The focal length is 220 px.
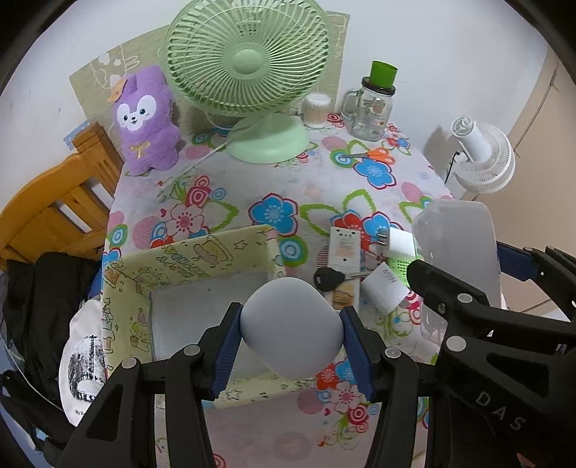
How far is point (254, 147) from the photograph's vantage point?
38.5 cm

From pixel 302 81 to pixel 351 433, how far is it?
45.7cm

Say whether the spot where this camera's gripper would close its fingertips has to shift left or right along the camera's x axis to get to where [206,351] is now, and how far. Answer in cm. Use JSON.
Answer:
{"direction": "left", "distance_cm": 3.3}

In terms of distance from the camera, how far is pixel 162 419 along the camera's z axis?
0.642 ft

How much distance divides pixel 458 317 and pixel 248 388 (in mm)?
160

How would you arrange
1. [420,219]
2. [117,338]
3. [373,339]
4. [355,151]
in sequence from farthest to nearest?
1. [355,151]
2. [117,338]
3. [420,219]
4. [373,339]

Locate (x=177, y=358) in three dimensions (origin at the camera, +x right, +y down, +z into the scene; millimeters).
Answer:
(-43, 41, 70)

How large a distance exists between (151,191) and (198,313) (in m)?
0.268

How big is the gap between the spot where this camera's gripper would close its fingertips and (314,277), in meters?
0.142

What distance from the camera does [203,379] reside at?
0.214 feet

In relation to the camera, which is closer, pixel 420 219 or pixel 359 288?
pixel 420 219

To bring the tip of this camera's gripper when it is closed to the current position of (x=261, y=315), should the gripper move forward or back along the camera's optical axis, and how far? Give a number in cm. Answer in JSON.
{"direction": "back", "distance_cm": 2.6}

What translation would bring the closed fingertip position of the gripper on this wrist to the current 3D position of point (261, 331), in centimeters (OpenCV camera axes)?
(-1.4, 0.4, -2.8)

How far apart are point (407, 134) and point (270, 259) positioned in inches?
29.07

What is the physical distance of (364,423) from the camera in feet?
0.682

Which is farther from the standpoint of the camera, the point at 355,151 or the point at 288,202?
the point at 355,151

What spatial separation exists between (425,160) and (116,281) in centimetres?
62.9

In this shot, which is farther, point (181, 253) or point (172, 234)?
point (172, 234)

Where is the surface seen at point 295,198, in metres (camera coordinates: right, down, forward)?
(0.008, -0.085, 0.353)

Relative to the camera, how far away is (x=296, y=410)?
0.218m

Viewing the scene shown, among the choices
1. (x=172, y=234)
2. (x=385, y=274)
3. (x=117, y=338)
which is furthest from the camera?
(x=172, y=234)

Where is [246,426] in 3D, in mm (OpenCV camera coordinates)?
(-54, 216, 206)

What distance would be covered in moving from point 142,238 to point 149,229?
0.020m

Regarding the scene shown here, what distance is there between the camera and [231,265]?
0.250 meters

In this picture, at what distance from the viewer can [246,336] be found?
105 millimetres

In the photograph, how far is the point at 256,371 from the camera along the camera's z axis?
234 mm

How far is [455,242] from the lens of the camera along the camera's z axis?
9.7cm
